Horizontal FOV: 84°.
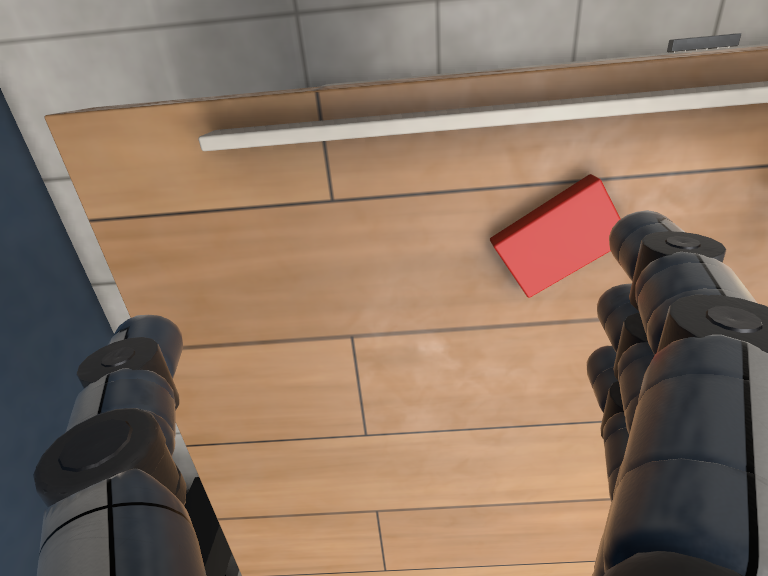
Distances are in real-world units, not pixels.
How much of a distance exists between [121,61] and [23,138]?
361 millimetres

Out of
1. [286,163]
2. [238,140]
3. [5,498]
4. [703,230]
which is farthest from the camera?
[5,498]

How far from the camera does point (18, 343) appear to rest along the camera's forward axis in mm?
1066

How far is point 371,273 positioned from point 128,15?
1.065 m

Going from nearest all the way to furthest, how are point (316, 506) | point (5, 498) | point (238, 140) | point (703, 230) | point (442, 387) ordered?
point (238, 140)
point (703, 230)
point (442, 387)
point (316, 506)
point (5, 498)

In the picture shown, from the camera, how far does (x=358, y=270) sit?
364mm

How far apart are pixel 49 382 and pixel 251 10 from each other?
109.7 cm

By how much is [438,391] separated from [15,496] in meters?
1.194

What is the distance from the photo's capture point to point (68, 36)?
1.014 m

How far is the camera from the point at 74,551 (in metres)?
0.064

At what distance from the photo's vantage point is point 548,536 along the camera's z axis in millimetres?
543

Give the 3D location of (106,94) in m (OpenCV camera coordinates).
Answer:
(-0.704, -0.491, 1.074)

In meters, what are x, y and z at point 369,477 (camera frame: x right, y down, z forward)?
(-0.017, 0.219, 0.490)

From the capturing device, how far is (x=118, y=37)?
3.330ft

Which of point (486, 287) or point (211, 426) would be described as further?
point (211, 426)

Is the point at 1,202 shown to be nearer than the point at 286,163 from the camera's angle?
No

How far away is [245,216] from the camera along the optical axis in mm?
341

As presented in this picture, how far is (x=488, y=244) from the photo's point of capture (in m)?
0.353

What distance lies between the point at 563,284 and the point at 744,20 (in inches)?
44.30

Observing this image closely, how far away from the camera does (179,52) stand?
1030mm

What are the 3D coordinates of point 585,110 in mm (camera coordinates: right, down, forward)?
(131, -116, 276)

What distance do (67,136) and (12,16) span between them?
107.3 cm

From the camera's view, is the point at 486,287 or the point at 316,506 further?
the point at 316,506
